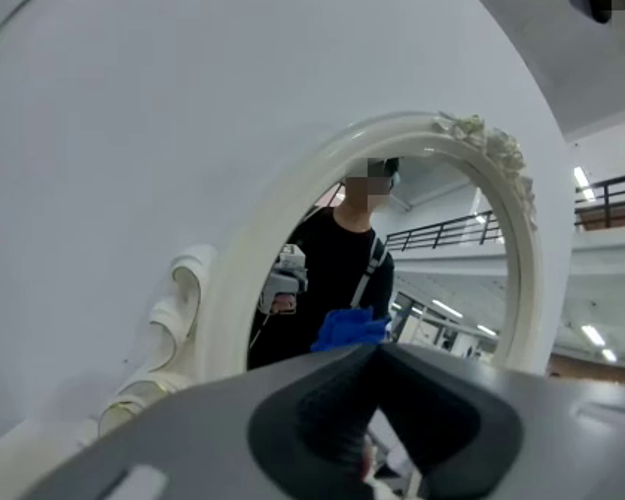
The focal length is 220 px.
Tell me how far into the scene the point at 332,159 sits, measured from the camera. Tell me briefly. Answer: Close to 23.4 cm.
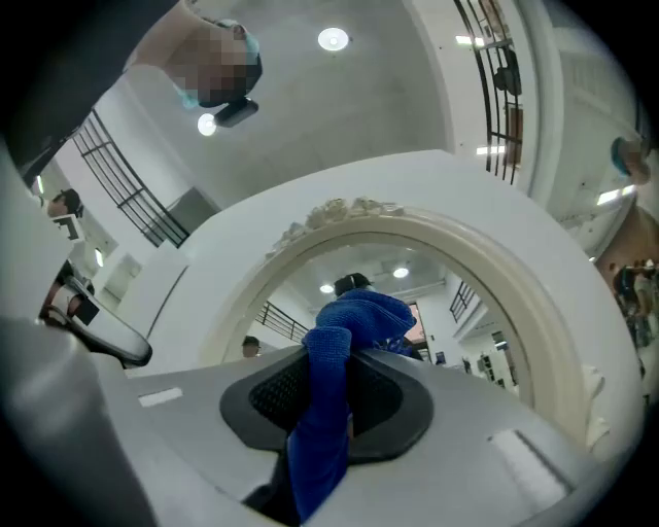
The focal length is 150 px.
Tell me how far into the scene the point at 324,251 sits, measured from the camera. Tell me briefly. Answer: Close to 35.9 cm.
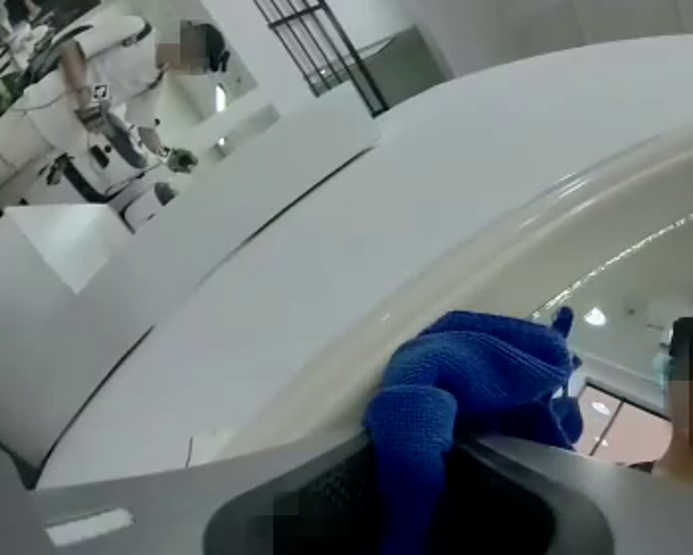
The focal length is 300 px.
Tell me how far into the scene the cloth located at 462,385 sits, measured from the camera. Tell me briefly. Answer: Close to 9.2 cm.
